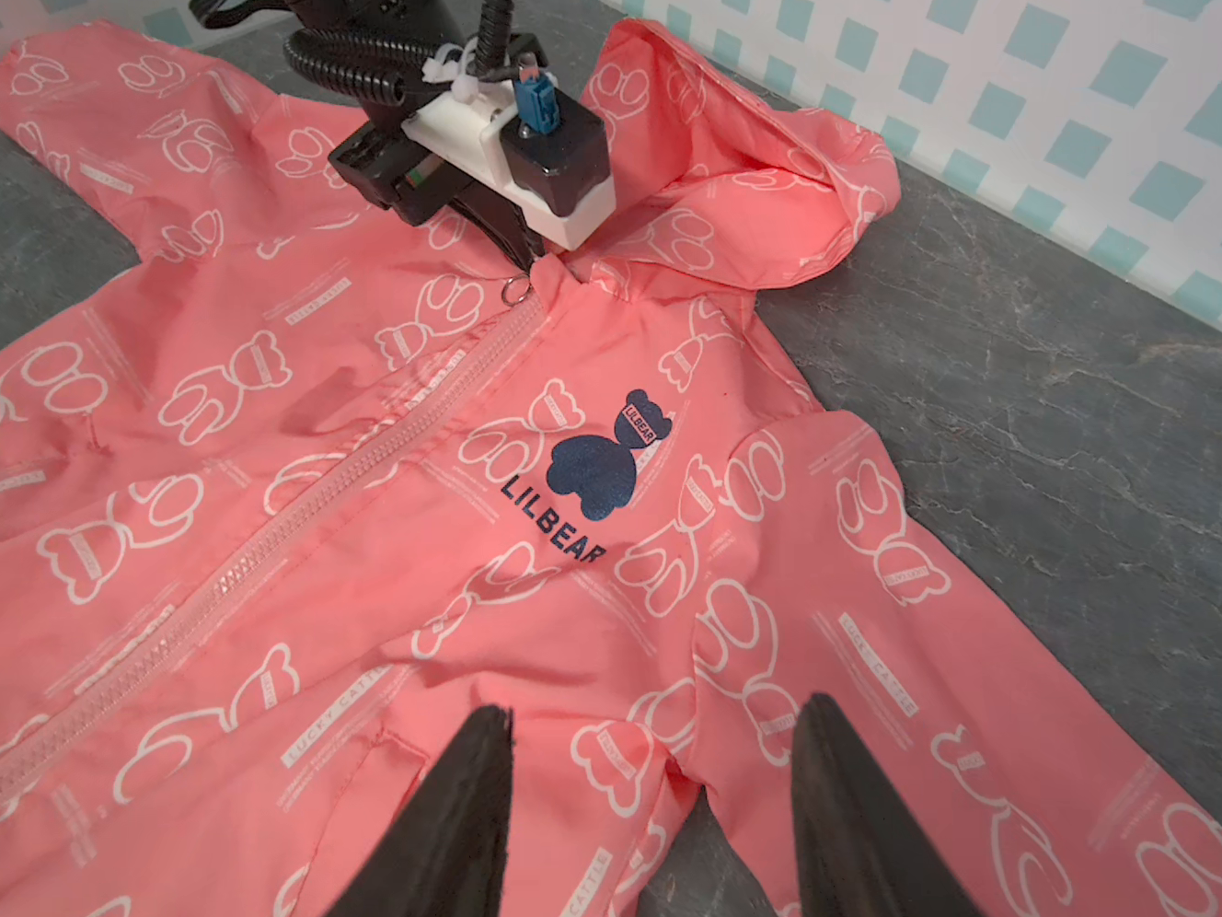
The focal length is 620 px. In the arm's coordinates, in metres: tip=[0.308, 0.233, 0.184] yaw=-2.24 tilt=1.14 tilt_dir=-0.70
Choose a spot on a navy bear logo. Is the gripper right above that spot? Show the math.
Navy bear logo: pixel (593, 470)
Spot straight below the gripper: (621, 850)
Error right in the picture ≈ -0.019 m
Error up in the picture ≈ 0.151 m
Picture right, in the arm's axes = (cos(yaw), sin(yaw)) = (cos(-2.24), sin(-2.24)) = (-0.620, -0.784)
Picture up, in the arm's axes = (-sin(yaw), cos(yaw)) = (0.784, -0.620)
Move = error right × picture right + error up × picture up = -0.019 × (-0.620, -0.784) + 0.151 × (0.784, -0.620) = (0.130, -0.079) m
Goal = tip + move = (0.308, 0.233) + (0.130, -0.079) = (0.438, 0.154) m
Distance to move = √(0.130² + (-0.079)²) = 0.152 m
Lined up (within 0.02 m)? 0.152 ≥ 0.02, so no
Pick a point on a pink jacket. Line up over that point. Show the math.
Pink jacket: pixel (354, 485)
Spot straight below the gripper: (621, 850)
Error right in the picture ≈ -0.133 m
Error up in the picture ≈ 0.138 m
Picture right, in the arm's axes = (cos(yaw), sin(yaw)) = (cos(-2.24), sin(-2.24)) = (-0.620, -0.784)
Picture up, in the arm's axes = (-sin(yaw), cos(yaw)) = (0.784, -0.620)
Move = error right × picture right + error up × picture up = -0.133 × (-0.620, -0.784) + 0.138 × (0.784, -0.620) = (0.191, 0.019) m
Goal = tip + move = (0.308, 0.233) + (0.191, 0.019) = (0.499, 0.252) m
Distance to move = √(0.191² + 0.019²) = 0.192 m
Lined up before the move (within 0.02 m)? 0.192 ≥ 0.02, so no
